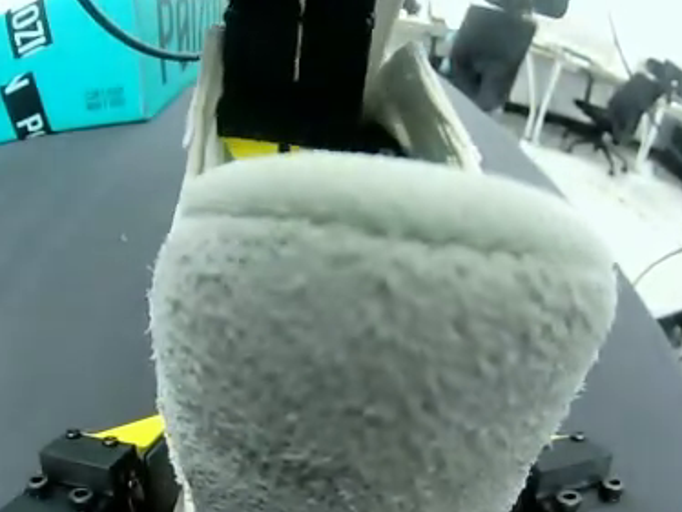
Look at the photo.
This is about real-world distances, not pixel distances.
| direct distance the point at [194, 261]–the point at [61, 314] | 0.162m |
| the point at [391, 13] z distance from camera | 0.113m |
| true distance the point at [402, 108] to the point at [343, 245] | 0.086m |
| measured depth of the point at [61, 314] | 0.151m |
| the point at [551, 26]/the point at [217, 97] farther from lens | the point at [551, 26] |
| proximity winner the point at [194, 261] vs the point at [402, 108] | the point at [194, 261] |
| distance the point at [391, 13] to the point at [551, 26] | 3.656m |
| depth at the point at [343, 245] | 0.043m |
